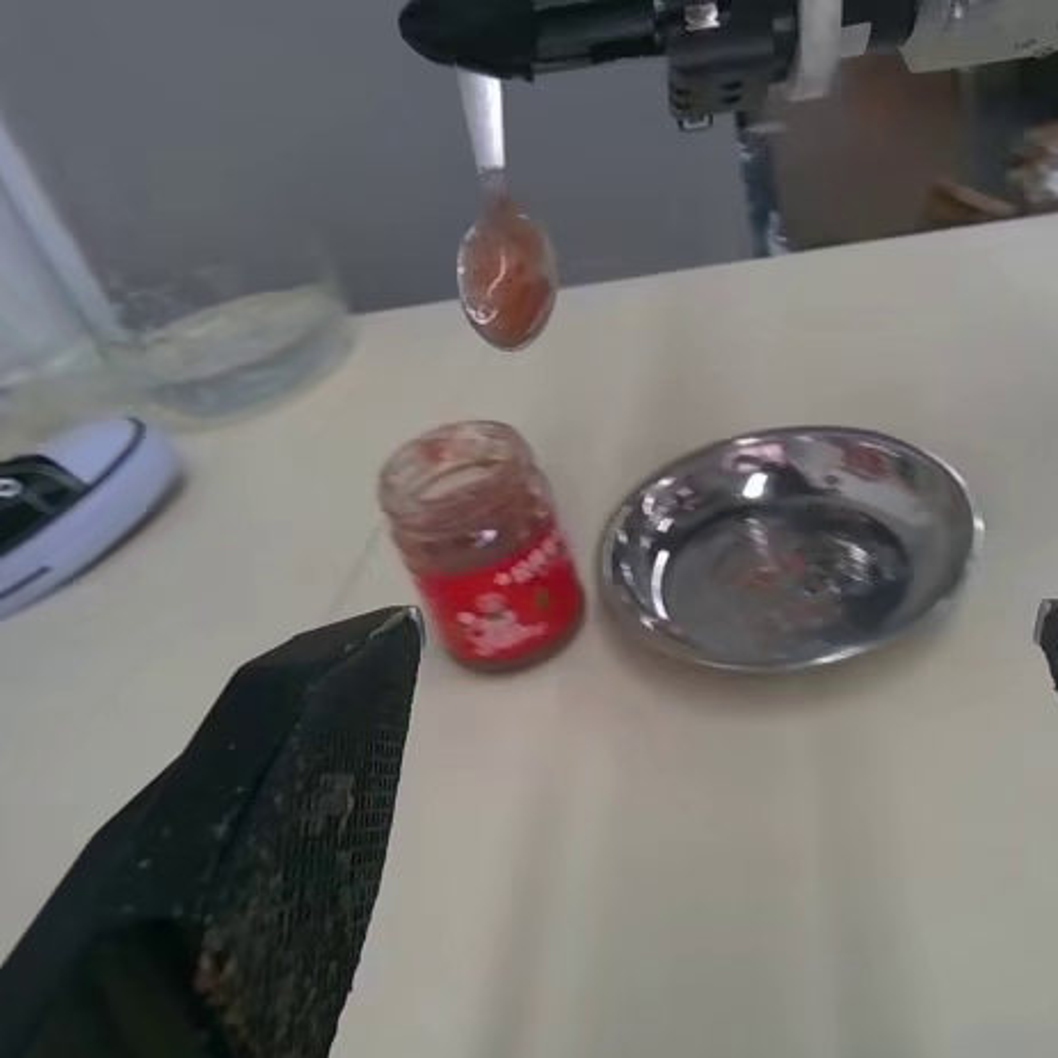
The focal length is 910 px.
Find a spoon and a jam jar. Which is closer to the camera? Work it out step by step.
Spoon: at (508, 261), depth ≈ 25.0 cm
Jam jar: at (462, 490), depth ≈ 29.8 cm
Compare the depths: 25.0 < 29.8
Answer: spoon
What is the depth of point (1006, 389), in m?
0.420
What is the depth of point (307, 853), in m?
0.068
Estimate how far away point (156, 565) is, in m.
0.444
